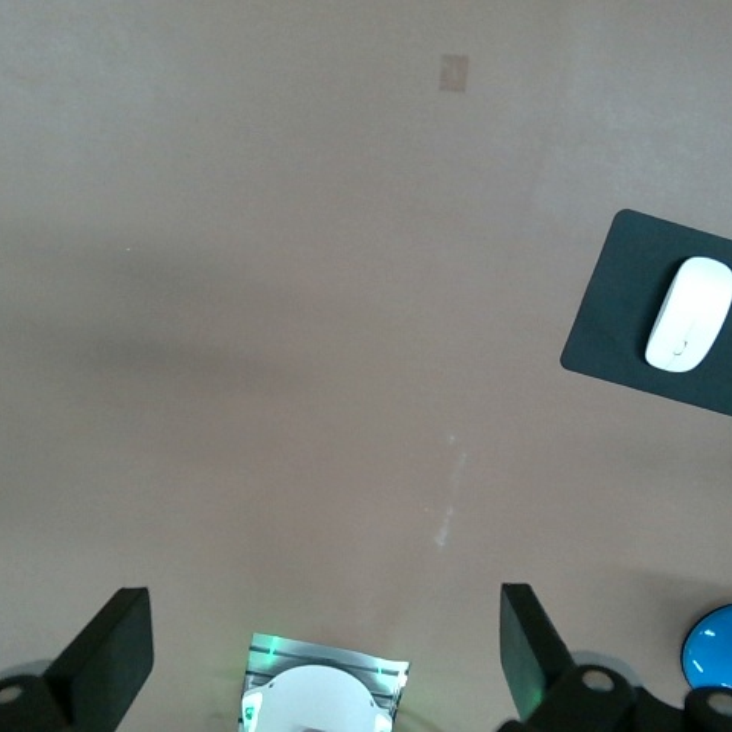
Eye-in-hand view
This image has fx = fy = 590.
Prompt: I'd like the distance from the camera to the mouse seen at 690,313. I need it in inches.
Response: around 21.5 in

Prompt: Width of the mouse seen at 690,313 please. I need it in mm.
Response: around 61 mm

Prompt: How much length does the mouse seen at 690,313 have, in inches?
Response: around 4.4 in

